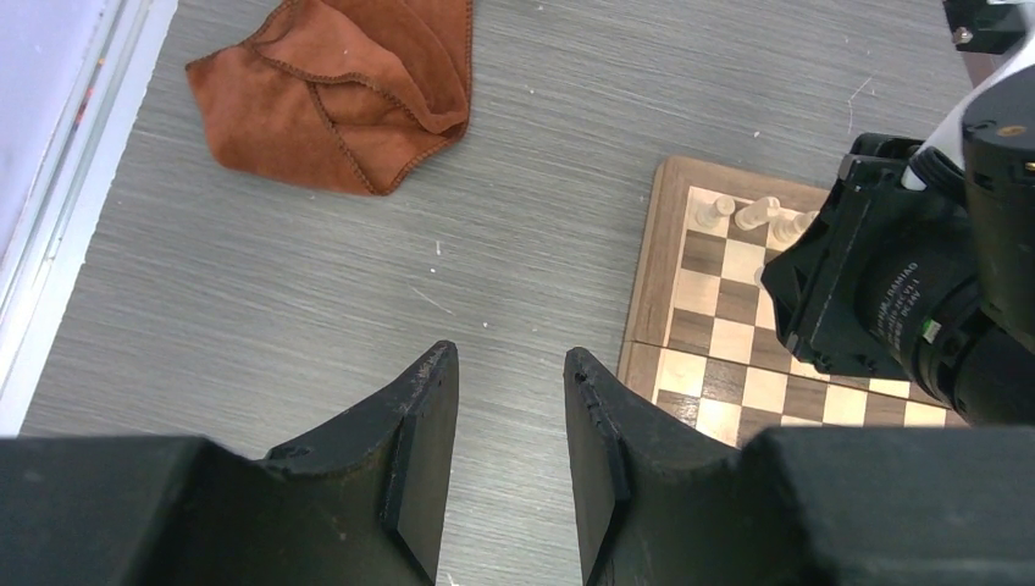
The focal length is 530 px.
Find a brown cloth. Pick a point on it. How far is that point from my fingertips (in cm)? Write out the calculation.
Where the fingertips would meet: pixel (508, 359), depth ≈ 14.9 cm
Brown cloth: pixel (342, 86), depth ≈ 35.6 cm
Ahead = object depth - fingertip depth = 35.6 - 14.9 = 20.7 cm
Right of the fingertips ≈ -11.6 cm
Down from the fingertips ≈ -16.0 cm
Straight-line distance = sqrt(ahead^2 + right^2 + down^2) = sqrt(20.7^2 + (-11.6)^2 + (-16.0)^2) = 28.6 cm
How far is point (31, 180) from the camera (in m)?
0.384
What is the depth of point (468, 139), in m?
0.409
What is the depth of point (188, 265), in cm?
38.2
